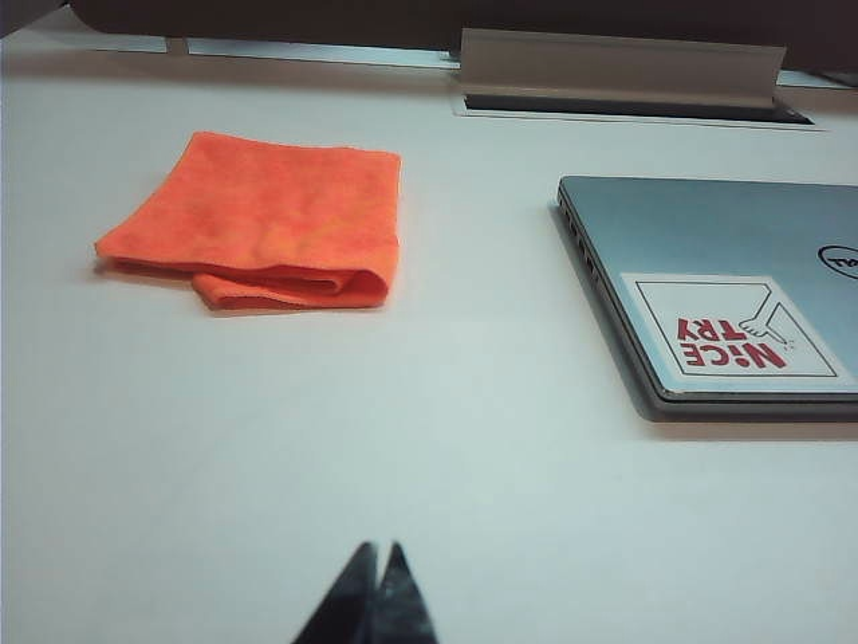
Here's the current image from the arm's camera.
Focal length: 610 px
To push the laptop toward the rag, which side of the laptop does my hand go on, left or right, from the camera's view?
right
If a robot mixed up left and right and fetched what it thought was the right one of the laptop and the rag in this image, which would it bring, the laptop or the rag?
the rag
